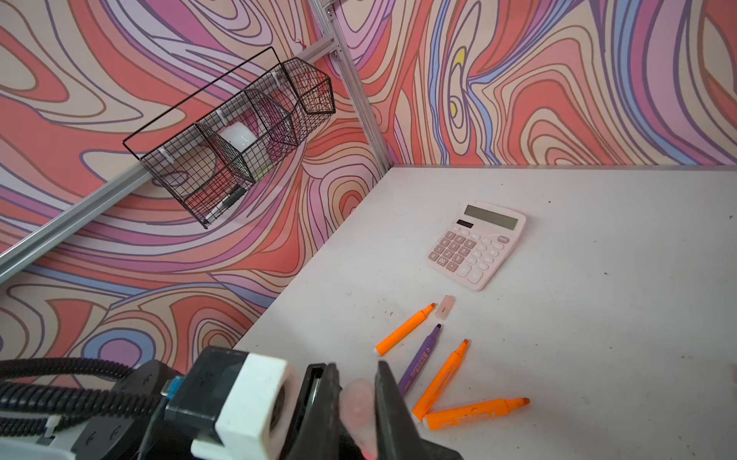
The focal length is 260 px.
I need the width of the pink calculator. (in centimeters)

11.4 cm

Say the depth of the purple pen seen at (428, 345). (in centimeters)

37.9 cm

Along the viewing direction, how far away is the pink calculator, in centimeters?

45.1 cm

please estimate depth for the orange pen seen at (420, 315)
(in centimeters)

42.0 cm

